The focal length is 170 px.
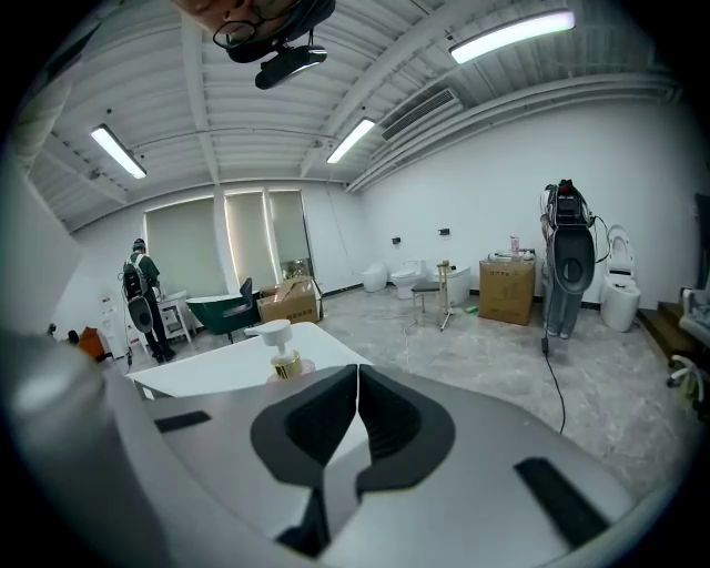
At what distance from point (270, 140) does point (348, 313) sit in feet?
10.50

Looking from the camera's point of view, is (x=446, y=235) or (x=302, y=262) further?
(x=302, y=262)

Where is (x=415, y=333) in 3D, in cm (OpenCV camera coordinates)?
(63.9, 56.1, 177.1)

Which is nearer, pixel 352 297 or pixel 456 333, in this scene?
pixel 456 333

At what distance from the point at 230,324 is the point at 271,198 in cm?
282.4

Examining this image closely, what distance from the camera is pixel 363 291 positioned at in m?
4.10

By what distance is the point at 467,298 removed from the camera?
2.40m

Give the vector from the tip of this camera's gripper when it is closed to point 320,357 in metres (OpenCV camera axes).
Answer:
(-0.146, 0.248, 0.527)

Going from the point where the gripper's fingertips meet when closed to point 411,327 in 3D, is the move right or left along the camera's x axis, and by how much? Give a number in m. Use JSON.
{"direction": "right", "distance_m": 0.639}

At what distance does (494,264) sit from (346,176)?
3797 millimetres

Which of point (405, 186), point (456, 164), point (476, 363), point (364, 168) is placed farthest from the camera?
point (364, 168)

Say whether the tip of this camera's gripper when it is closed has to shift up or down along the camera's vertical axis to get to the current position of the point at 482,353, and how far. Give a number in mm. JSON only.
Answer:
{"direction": "down", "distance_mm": 553}

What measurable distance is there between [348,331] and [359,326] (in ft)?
0.56

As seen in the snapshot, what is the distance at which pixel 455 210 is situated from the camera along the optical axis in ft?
8.11

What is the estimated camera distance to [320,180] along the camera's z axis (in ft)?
11.80

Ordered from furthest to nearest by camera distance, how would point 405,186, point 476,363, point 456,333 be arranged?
point 405,186 → point 456,333 → point 476,363

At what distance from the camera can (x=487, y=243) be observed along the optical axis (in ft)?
7.18

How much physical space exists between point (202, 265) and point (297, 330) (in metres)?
3.44

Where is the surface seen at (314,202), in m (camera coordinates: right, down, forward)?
(-1.079, -2.000, 3.850)

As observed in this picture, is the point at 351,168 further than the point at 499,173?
Yes

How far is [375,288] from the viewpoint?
12.832ft

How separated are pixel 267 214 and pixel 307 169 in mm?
1305

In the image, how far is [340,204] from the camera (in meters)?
4.17

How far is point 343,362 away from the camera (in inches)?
21.62

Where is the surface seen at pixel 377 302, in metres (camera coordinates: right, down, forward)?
(0.364, 0.357, 3.071)

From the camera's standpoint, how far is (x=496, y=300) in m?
1.56

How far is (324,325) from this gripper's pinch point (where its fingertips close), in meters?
2.40
